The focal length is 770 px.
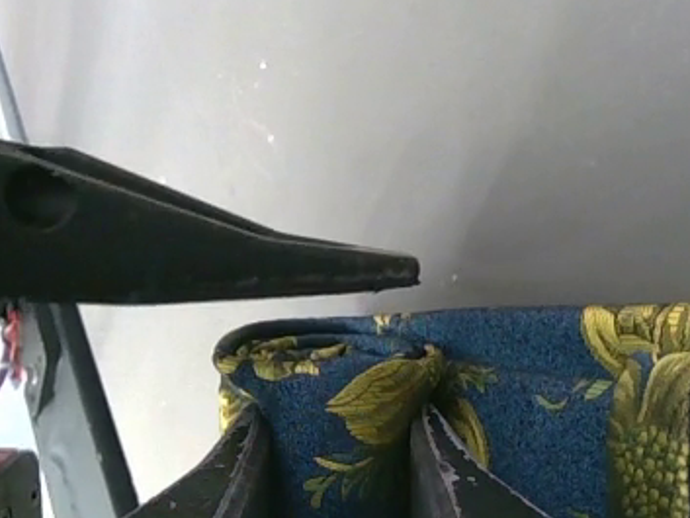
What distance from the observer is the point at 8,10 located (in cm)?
53.2

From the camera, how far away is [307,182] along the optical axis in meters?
0.206

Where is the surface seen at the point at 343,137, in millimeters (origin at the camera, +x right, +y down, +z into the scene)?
(0, -29, 190)

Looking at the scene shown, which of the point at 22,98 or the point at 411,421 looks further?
the point at 22,98

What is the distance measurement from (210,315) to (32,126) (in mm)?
289

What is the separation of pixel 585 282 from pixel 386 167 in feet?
0.201

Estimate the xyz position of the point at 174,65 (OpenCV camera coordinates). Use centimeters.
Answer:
(-6.1, -6.9, 28.1)

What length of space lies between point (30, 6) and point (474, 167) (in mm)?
411

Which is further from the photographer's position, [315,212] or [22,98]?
[22,98]

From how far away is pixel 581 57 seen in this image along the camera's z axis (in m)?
0.128

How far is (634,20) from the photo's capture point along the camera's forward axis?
0.120 meters

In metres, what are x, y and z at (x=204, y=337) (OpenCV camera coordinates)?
(-0.050, 0.028, 0.274)

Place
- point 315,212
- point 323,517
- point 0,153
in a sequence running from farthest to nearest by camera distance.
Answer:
point 315,212, point 323,517, point 0,153

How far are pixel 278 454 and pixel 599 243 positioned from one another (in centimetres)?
6.3

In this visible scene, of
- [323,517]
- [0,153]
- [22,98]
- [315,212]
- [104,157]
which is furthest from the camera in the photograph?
[22,98]

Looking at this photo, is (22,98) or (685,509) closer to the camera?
(685,509)

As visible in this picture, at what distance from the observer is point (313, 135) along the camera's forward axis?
0.202 m

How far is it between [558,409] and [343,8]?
4.41 inches

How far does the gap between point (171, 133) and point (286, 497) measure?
19.4 cm

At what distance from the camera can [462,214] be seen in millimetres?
155

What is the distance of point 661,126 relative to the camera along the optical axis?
0.116 metres

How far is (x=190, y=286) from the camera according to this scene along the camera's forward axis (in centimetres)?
11.2

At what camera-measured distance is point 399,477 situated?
0.128 metres
